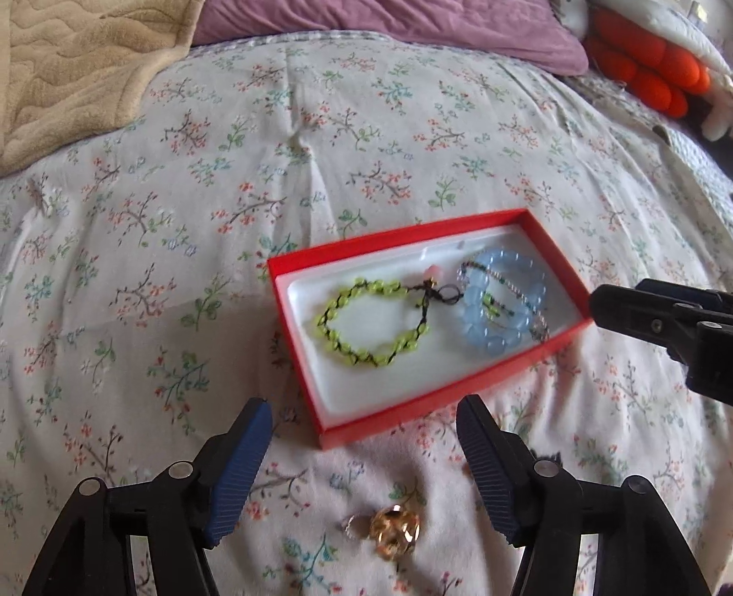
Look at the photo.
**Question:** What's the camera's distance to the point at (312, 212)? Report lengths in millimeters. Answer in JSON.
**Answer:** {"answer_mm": 253}

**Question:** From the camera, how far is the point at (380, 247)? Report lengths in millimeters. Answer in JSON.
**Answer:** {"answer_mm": 193}

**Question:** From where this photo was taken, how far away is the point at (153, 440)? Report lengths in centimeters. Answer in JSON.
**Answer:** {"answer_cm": 16.2}

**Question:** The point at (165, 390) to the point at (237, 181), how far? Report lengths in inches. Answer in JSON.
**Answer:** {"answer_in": 7.2}

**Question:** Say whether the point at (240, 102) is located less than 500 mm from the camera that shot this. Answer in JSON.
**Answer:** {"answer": true}

